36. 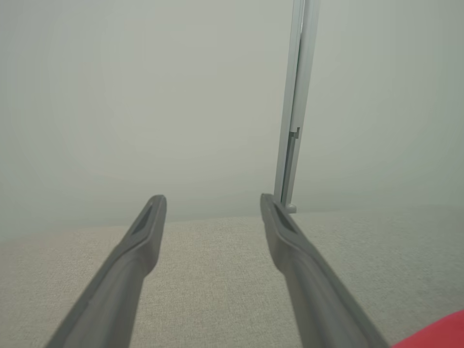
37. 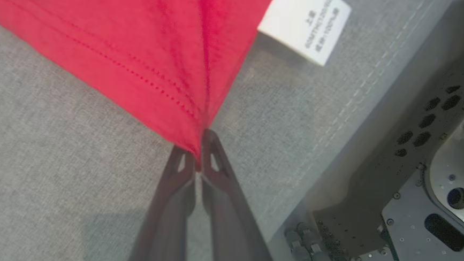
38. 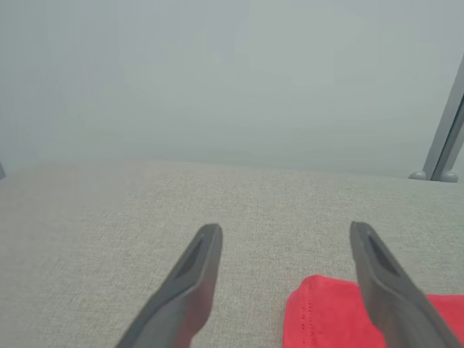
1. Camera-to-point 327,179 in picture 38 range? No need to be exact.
about 15 inches
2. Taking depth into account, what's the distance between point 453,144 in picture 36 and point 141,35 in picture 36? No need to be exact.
about 42 inches
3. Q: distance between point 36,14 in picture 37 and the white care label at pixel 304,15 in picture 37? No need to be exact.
about 5 inches
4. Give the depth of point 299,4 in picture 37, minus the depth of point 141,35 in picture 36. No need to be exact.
-17 inches
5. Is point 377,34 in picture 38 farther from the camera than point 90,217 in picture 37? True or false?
true
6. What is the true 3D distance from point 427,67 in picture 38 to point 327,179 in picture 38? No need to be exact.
about 14 inches
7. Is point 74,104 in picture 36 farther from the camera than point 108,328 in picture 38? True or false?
true
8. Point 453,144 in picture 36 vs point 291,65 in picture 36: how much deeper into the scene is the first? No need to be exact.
about 8 inches
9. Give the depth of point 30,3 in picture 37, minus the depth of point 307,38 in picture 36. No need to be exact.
-21 inches
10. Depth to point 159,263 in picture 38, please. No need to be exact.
about 11 inches
